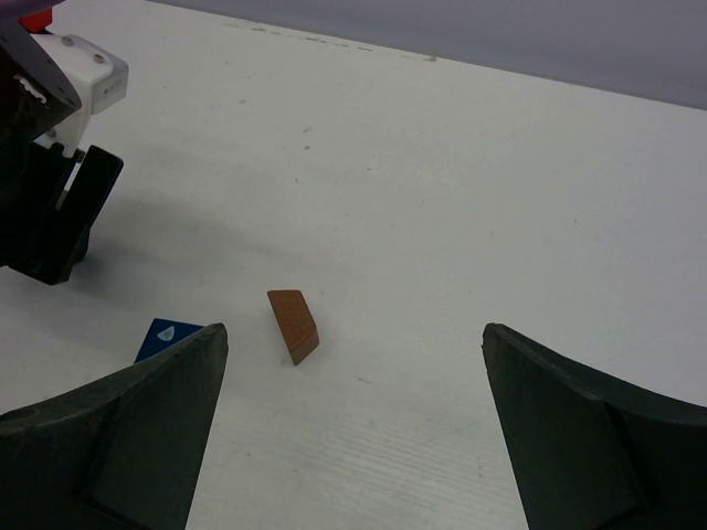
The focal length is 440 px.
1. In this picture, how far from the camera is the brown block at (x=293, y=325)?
~0.305m.
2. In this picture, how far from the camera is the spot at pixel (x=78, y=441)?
~0.070m.
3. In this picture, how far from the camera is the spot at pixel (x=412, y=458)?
~0.285m.
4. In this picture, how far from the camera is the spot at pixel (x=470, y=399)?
~0.307m.
